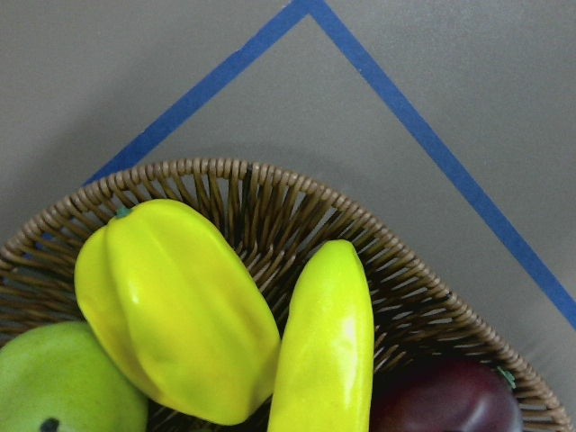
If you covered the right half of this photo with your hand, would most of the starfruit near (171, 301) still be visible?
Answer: yes
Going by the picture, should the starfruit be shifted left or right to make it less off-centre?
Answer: right
